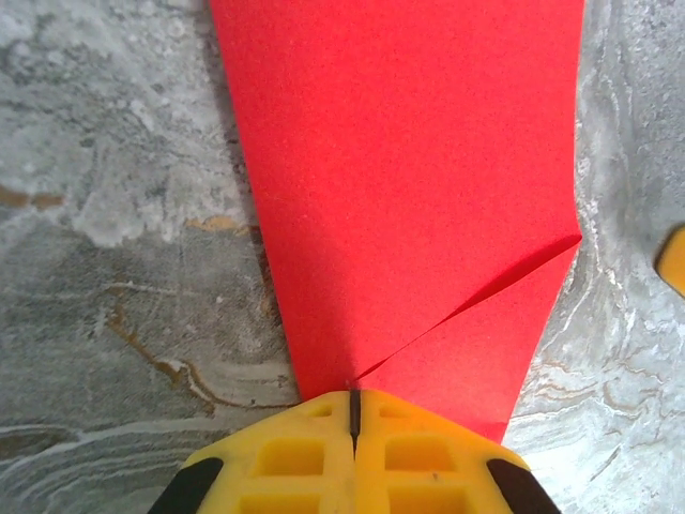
- Euclidean pixel <405, 438>–pixel <447, 442> (cm): 0.7
- closest between pixel <552, 210> and pixel <439, 221>: pixel <439, 221>
- pixel <447, 442> camera distance (cm): 6.8
- farther object (pixel <405, 438> | pixel <460, 159>): pixel <460, 159>
